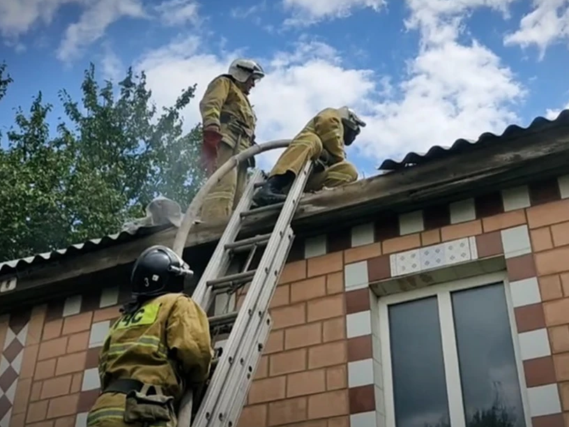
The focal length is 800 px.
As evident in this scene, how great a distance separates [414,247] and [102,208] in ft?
32.5

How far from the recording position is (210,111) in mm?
6923

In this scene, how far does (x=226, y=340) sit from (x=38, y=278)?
9.84 ft

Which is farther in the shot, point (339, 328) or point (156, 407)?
point (339, 328)

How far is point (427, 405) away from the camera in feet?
16.0

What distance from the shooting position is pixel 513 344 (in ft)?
15.9

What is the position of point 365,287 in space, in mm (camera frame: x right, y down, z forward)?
(546, 500, 5381)

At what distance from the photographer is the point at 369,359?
505 centimetres

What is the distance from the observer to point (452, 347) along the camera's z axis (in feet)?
16.4

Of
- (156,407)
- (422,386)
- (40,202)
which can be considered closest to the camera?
(156,407)

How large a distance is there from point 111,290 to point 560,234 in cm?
340

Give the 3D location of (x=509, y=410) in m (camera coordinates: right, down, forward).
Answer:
(1.31, 1.15, 4.67)

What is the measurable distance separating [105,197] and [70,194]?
0.62 m

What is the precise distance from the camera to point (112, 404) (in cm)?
339

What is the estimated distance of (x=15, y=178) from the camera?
13949 mm

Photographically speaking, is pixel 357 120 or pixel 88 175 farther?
pixel 88 175

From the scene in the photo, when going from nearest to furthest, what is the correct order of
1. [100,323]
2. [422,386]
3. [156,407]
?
[156,407] → [422,386] → [100,323]

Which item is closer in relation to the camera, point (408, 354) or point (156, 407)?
point (156, 407)

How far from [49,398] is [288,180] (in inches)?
95.8

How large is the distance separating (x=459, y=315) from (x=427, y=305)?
0.23 metres

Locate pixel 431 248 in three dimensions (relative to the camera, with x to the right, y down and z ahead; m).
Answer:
(0.98, 0.23, 5.34)

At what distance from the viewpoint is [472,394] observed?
15.8ft

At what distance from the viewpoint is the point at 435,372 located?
498 cm
